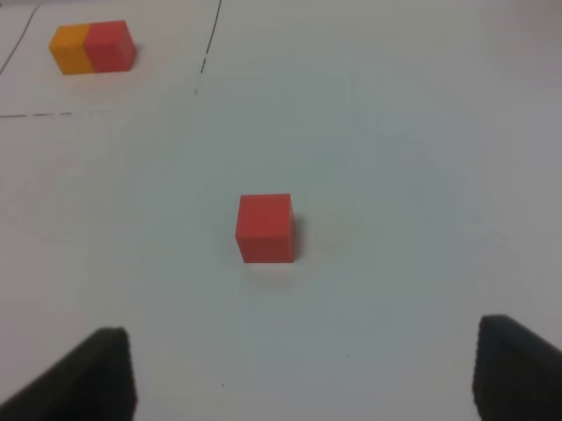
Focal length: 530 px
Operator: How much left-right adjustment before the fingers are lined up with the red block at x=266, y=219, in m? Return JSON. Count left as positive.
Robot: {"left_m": 0.013}
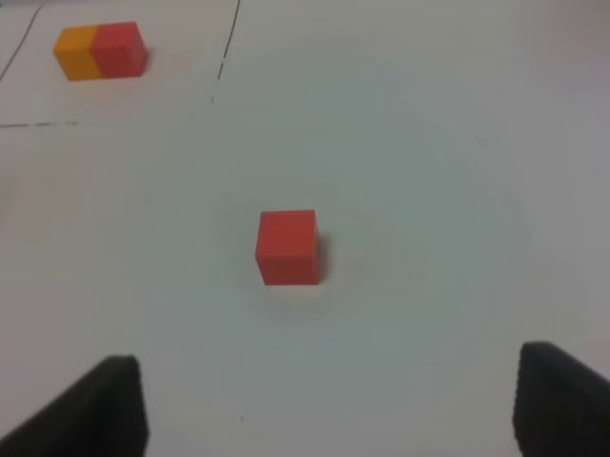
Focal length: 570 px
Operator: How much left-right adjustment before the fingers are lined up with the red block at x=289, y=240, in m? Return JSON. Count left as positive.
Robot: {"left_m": 0.013}
